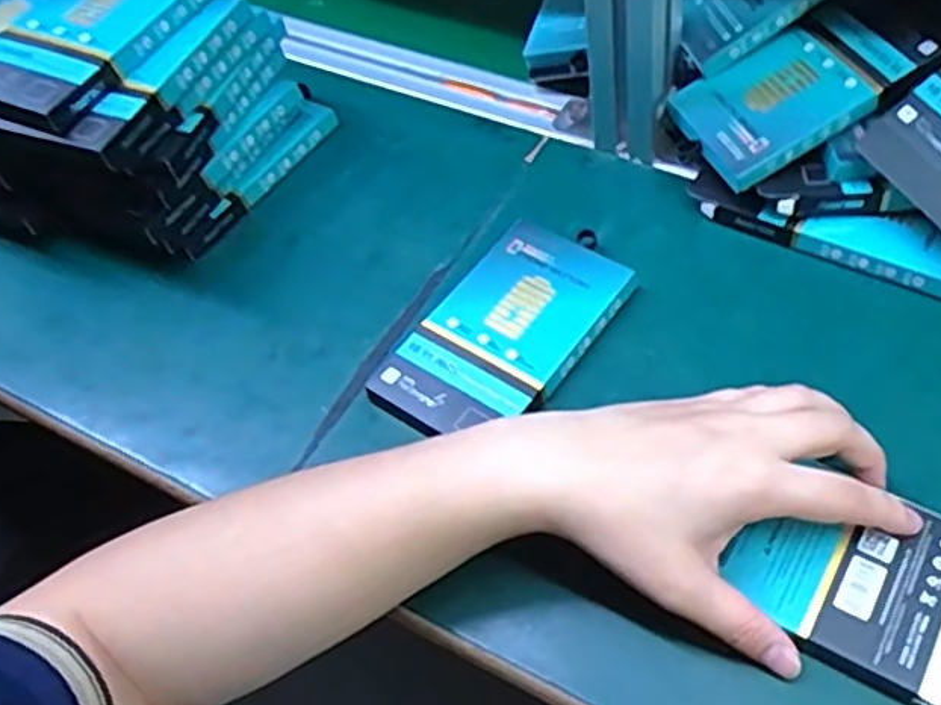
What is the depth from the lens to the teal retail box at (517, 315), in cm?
45.3
